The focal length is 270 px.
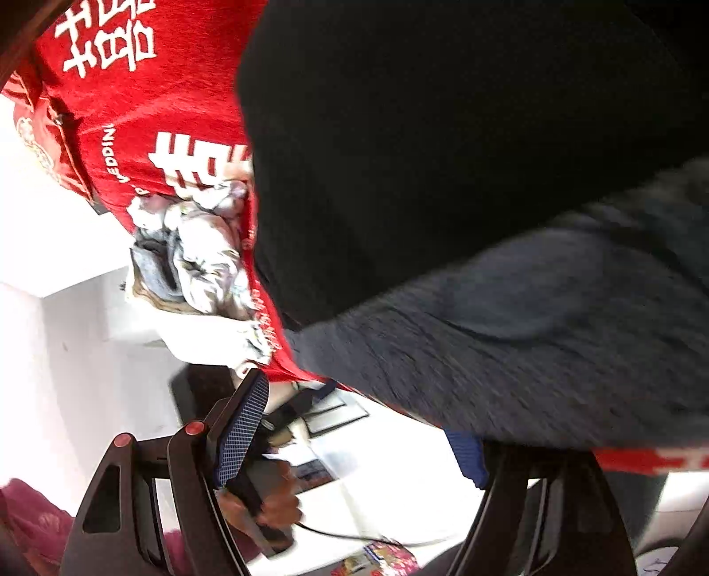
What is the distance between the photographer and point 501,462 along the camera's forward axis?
0.062 m

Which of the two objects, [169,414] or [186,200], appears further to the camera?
[169,414]

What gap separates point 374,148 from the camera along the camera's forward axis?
74mm

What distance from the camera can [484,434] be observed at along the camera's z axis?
0.074m

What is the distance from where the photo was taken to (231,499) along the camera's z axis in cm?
18.3

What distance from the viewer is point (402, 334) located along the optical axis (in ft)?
0.322

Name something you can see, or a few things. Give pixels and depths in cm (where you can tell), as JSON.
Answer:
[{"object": "crumpled pale garment", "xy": [200, 253], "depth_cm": 60.4}, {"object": "red cloth", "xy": [133, 111]}, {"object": "pants", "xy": [443, 133]}, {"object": "mat", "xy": [532, 337], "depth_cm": 5.5}]

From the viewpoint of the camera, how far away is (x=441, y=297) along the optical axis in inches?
2.99

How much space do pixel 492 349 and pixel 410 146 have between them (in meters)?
0.059

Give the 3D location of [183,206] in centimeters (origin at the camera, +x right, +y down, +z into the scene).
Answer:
(-43.1, -25.5, 59.7)

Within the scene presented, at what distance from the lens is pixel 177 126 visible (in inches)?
15.63

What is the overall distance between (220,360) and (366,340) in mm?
778

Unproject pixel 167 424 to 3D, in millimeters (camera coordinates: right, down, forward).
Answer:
(-2454, 1644, 2892)

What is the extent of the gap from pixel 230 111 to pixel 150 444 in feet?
1.755

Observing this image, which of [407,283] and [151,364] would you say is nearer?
[407,283]

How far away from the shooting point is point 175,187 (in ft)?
1.855

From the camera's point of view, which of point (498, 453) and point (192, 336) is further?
point (192, 336)

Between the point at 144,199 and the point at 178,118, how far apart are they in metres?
0.327
